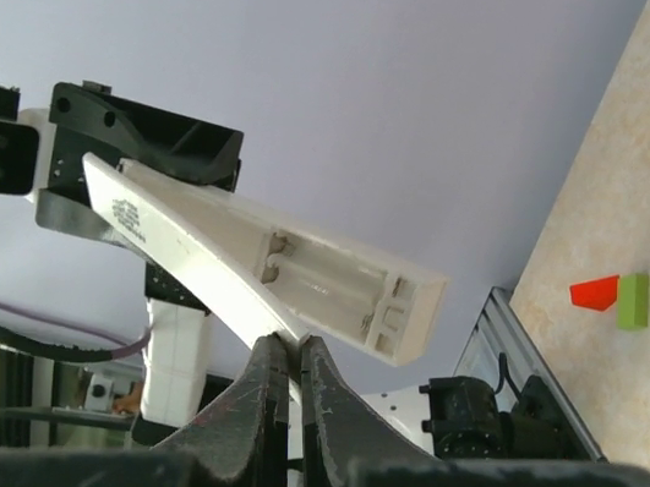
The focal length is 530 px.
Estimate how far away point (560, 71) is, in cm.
68.4
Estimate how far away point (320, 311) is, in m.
0.173
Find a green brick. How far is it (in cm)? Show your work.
Position in the image: (632, 291)
Endpoints: (631, 330), (634, 275)
Size in pixels = √((634 − 631)² + (330 − 275)²) = 55 px
Actual size ≈ 5.3 cm
Distance from the camera = focal length × actual size ÷ size in pixels = 530 × 5.3 ÷ 55 = 51.1 cm
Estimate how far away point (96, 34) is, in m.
0.688
